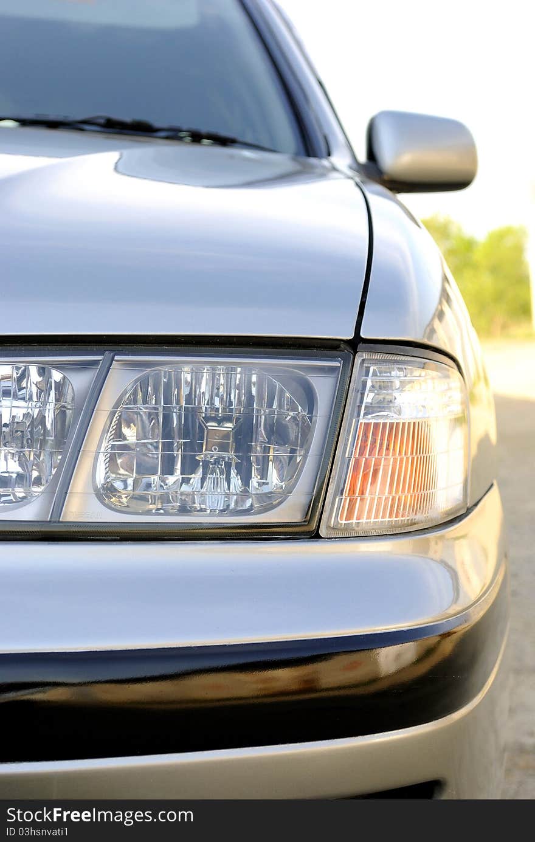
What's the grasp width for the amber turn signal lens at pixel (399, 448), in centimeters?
11.8 centimeters wide.
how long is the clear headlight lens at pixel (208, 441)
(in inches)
9.4 inches.
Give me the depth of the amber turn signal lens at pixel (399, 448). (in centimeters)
The depth is 115.7 centimeters.
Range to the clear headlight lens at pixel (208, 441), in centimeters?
Maybe 112.4 centimeters.
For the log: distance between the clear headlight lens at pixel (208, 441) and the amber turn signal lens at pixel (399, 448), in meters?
~0.176 meters
